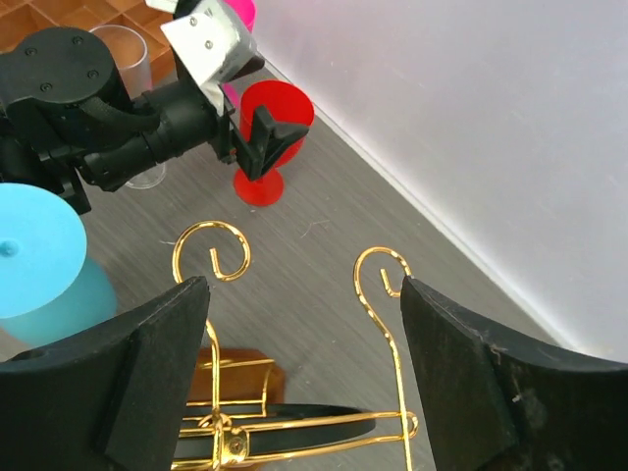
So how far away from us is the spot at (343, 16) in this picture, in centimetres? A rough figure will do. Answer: 53
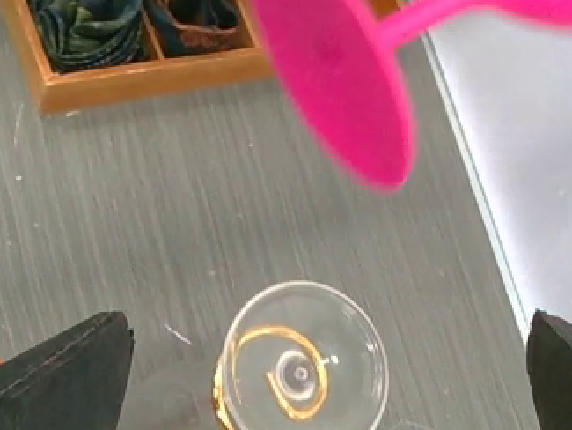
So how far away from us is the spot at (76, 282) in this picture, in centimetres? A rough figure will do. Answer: 50
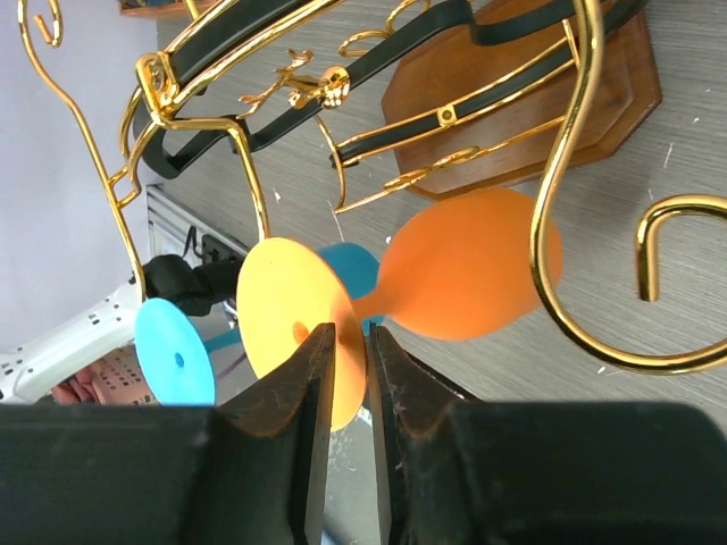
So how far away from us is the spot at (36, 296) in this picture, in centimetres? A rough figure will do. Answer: 79
